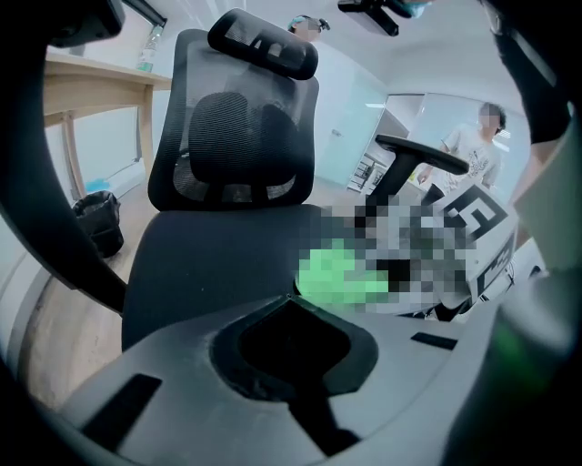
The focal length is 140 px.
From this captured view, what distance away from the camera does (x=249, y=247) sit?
223mm

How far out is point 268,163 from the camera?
1.237 feet

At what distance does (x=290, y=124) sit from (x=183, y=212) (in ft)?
1.294

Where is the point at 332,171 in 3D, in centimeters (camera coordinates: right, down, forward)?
(89.6, -129.7, 278.3)

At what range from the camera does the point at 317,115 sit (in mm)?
2010

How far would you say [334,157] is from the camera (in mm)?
2574

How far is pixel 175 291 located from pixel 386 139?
503 mm

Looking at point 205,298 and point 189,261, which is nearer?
point 205,298

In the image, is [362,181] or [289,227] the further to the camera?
[362,181]

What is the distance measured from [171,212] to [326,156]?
2913 mm

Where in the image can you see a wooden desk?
(92, 86)

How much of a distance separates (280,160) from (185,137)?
0.860 ft

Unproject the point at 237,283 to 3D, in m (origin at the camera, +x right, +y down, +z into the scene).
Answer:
(-0.066, 0.065, 0.157)

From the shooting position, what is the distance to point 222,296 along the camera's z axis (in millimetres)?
134

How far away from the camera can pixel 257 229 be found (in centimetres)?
27.5

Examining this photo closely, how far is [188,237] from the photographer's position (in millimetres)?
192

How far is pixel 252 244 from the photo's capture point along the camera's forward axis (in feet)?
0.760

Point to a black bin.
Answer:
(95, 224)

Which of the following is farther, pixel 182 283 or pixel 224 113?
pixel 224 113
